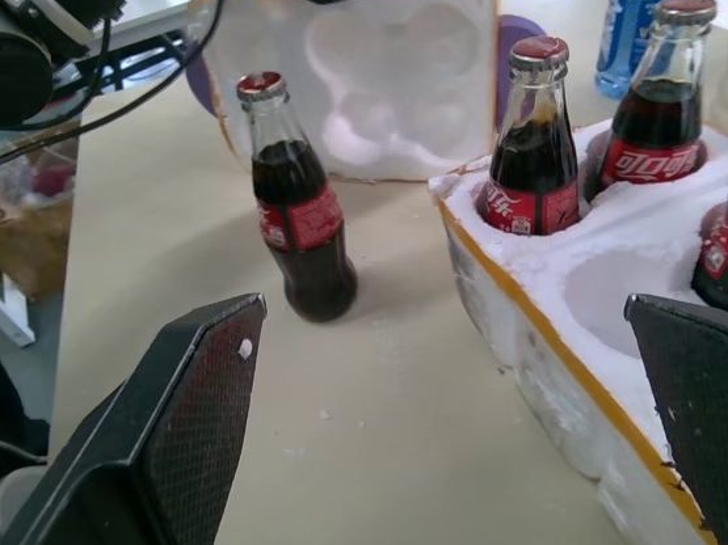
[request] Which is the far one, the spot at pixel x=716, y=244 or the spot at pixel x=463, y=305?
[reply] the spot at pixel x=463, y=305
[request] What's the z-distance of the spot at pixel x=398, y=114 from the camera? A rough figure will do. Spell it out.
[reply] forty-five centimetres
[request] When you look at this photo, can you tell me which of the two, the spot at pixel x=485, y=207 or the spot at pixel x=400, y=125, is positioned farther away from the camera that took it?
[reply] the spot at pixel x=400, y=125
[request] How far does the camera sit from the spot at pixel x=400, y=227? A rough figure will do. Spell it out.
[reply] forty-seven centimetres
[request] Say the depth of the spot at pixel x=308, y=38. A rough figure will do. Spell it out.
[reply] forty-two centimetres
